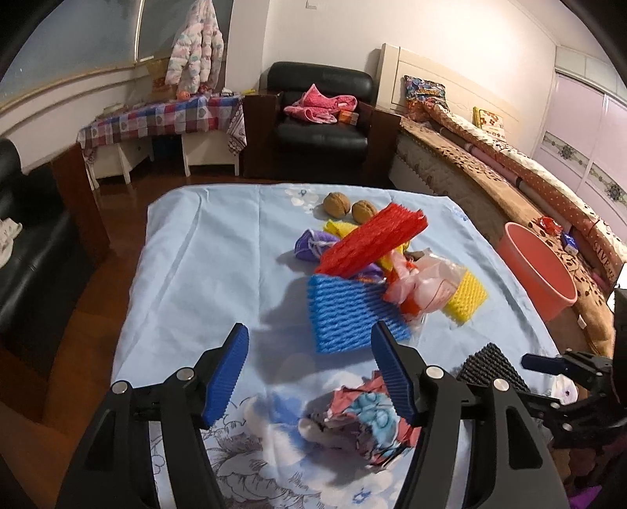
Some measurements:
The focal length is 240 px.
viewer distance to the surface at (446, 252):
32.1 cm
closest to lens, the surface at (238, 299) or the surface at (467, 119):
the surface at (238, 299)
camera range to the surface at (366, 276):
22.4 cm
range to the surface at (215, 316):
20.0 cm
